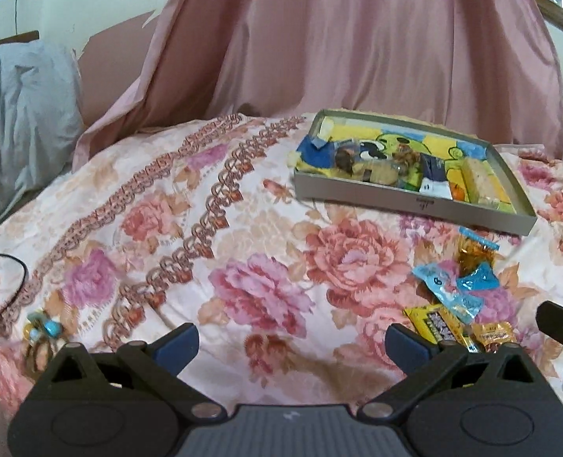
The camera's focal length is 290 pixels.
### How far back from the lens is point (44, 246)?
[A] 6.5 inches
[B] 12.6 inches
[B] 12.6 inches

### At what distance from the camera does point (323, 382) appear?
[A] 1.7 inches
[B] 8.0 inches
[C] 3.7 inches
[B] 8.0 inches

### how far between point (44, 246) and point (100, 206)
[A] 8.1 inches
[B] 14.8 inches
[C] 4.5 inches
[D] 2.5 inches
[C] 4.5 inches

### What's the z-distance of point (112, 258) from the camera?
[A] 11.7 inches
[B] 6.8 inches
[A] 11.7 inches

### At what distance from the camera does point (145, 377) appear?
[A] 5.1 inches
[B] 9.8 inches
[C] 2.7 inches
[C] 2.7 inches

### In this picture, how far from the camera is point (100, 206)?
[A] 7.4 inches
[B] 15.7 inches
[B] 15.7 inches

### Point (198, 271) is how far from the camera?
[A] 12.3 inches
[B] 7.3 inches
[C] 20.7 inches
[A] 12.3 inches

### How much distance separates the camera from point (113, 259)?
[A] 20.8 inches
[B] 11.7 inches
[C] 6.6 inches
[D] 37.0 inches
[B] 11.7 inches

